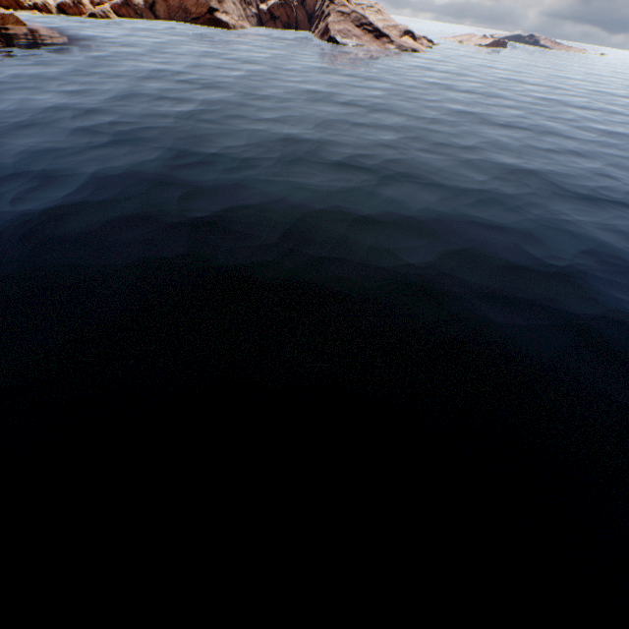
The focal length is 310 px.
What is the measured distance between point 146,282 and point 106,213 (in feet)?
21.0

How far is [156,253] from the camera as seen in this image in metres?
14.5

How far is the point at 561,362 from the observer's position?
12.2 meters

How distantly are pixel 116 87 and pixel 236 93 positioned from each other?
1241 cm

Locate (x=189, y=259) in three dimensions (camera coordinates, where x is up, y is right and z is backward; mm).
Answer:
(2481, -5700, -14305)

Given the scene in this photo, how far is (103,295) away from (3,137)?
19961 millimetres

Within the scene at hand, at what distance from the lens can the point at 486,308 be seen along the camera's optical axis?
46.0ft

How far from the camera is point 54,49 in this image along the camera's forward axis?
1727 inches

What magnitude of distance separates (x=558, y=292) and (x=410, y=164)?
15.8 meters

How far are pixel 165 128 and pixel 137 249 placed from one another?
1746 centimetres

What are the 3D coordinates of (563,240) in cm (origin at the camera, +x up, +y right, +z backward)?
(454, 1524, -1923)

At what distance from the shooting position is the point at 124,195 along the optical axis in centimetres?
1784

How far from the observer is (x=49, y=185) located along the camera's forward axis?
17812 millimetres

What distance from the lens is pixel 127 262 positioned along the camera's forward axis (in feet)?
45.2

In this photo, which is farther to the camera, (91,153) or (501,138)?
(501,138)

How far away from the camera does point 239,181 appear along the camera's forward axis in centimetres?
2053

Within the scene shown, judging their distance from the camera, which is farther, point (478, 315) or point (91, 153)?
point (91, 153)

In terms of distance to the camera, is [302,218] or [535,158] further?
[535,158]

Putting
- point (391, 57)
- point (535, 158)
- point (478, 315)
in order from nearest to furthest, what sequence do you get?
point (478, 315)
point (535, 158)
point (391, 57)

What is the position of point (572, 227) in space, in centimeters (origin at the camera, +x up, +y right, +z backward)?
(569, 1688, -2058)

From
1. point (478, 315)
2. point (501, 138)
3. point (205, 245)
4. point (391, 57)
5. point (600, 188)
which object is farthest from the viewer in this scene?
point (391, 57)

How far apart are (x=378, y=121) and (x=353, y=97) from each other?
10.1 metres

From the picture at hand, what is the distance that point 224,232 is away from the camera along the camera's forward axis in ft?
53.1
